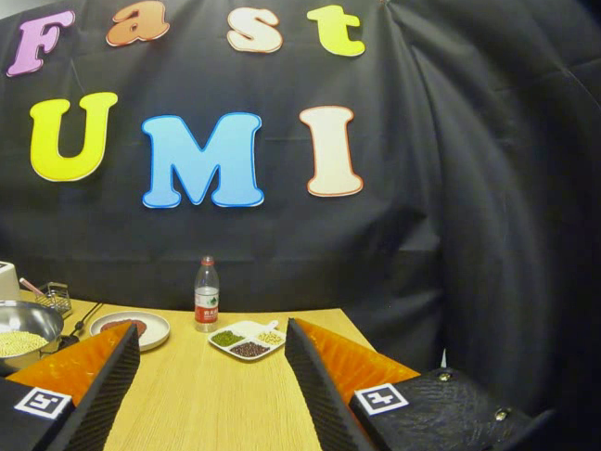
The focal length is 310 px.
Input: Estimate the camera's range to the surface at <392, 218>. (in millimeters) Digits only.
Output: 885
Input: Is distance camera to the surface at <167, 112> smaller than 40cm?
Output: Nope.
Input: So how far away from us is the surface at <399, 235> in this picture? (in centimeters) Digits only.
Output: 88.9
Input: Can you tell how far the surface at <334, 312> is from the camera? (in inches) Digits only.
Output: 33.3
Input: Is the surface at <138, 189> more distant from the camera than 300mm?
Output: Yep.
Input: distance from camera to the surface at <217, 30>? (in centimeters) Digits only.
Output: 76.1
